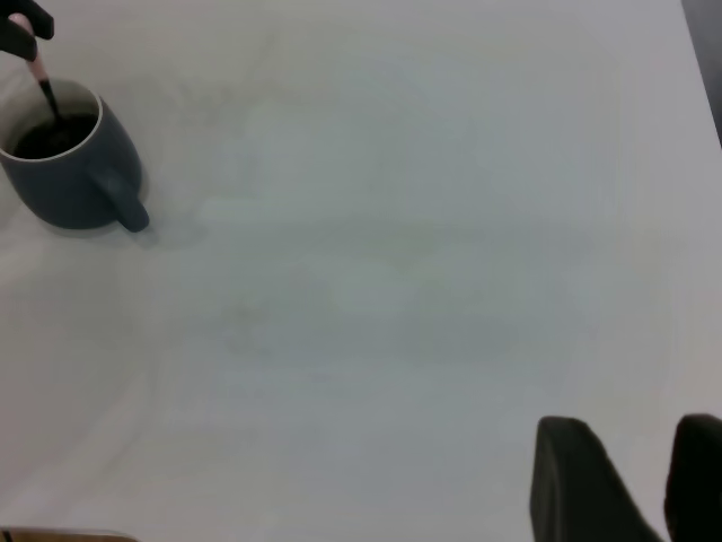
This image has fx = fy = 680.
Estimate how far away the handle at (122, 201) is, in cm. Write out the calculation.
Physical size ≈ 5.6 cm
Edges: (102, 169), (141, 229)
Size in the image = √((141 - 102)² + (229 - 169)²) = 72 px
Depth = focal length · physical size / size in the image = 680 · 5.6 / 72 = 52.9 cm
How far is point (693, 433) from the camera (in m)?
0.12
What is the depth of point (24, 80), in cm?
63.4
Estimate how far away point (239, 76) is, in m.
0.64
